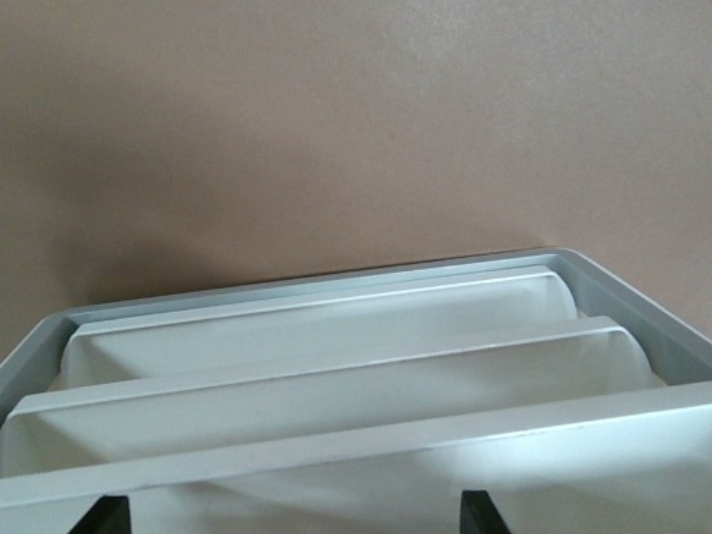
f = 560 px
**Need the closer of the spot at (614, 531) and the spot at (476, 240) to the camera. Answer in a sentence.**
The nearer one is the spot at (614, 531).

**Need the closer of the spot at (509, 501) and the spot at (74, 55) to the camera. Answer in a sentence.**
The nearer one is the spot at (509, 501).

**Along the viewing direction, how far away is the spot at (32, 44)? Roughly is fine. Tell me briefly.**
Close to 25 cm.

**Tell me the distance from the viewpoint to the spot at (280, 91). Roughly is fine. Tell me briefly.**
About 27 cm.

